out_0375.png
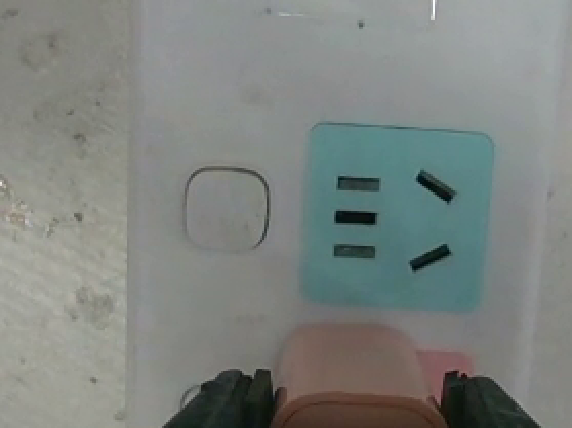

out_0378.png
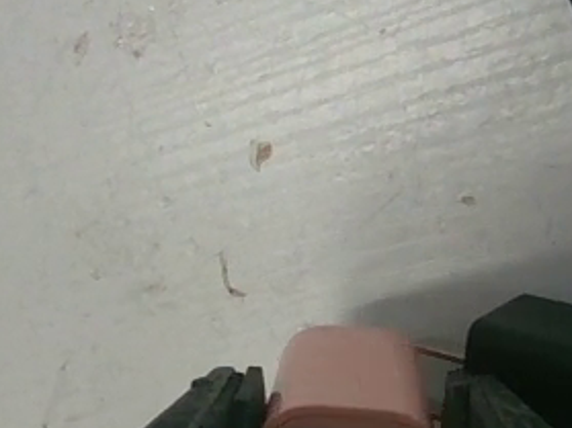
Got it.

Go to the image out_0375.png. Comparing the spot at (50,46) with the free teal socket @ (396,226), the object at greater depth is the spot at (50,46).
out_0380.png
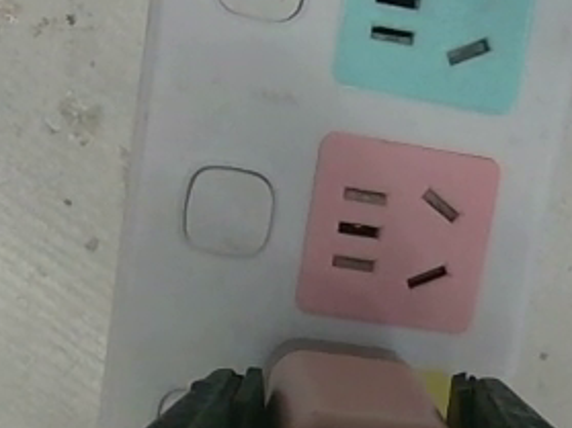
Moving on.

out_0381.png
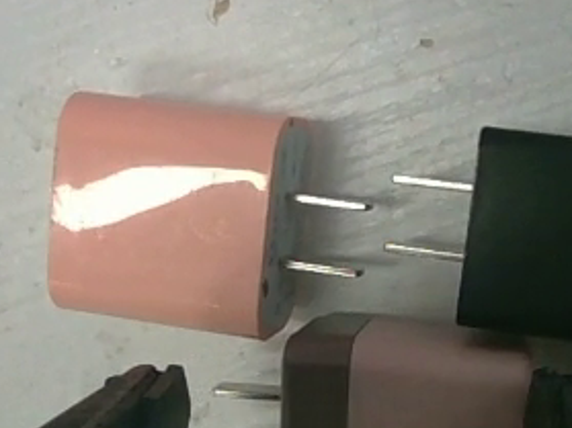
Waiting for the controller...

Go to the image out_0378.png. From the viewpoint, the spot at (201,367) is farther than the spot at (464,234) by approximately 2.9 centimetres.
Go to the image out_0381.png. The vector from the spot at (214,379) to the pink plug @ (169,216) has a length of 4.7 centimetres.
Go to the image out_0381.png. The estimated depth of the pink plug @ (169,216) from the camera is 16.2 centimetres.
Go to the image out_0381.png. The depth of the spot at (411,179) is 17.4 centimetres.
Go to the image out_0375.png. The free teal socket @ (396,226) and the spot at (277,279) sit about 2.4 centimetres from each other.
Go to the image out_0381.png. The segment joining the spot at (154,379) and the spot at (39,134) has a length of 8.2 centimetres.
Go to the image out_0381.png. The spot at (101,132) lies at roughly 16.6 centimetres from the camera.
